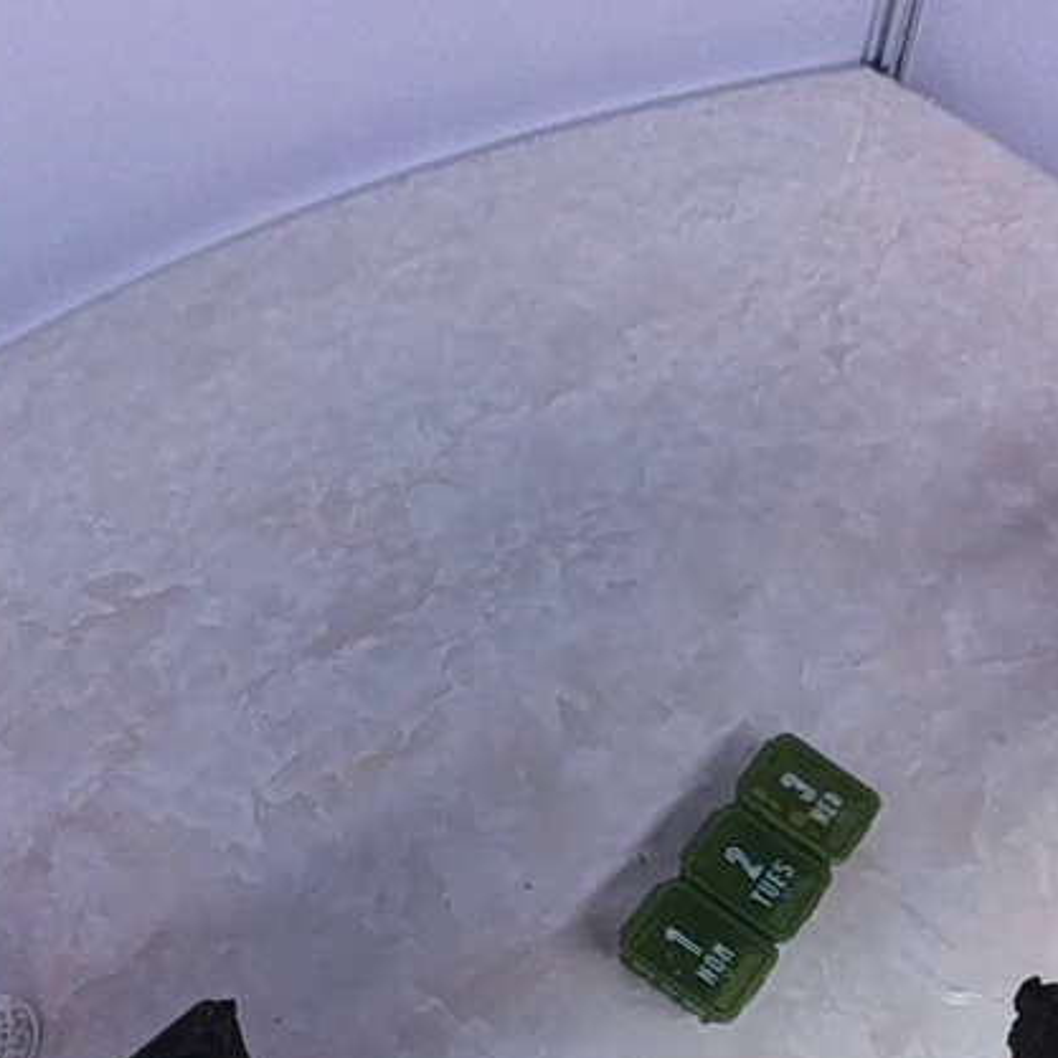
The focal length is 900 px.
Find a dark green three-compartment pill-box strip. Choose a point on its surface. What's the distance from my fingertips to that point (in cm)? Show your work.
Where the fingertips would meet: at (630, 1053), depth ≈ 9.4 cm
Dark green three-compartment pill-box strip: at (704, 932), depth ≈ 24.3 cm
Forward = object depth − fingertip depth = 24.3 − 9.4 = 14.9 cm
Right of the fingertips ≈ 2.3 cm
Down from the fingertips ≈ 4.1 cm
Straight-line distance = √(forward² + right² + down²) = √(14.9² + 2.3² + 4.1²) = 15.6 cm
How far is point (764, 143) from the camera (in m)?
0.542
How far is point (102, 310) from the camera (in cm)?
41.5
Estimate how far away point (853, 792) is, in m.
0.270
